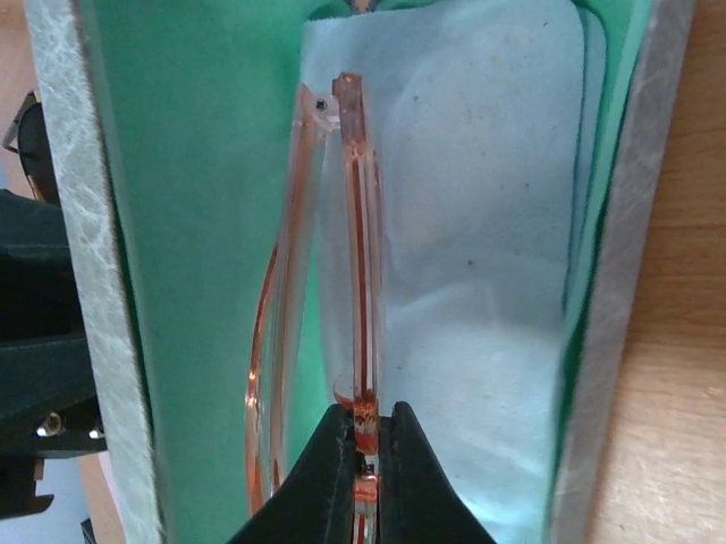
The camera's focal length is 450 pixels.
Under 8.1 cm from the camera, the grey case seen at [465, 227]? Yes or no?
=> No
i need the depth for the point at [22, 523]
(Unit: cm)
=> Its depth is about 61.5 cm.
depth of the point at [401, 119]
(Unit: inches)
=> 4.5 in, roughly.
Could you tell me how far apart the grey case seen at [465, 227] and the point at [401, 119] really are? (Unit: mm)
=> Roughly 33 mm.
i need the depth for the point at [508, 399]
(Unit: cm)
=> The point at [508, 399] sits about 11.5 cm away.
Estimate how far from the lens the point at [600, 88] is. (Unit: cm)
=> About 8.7 cm.
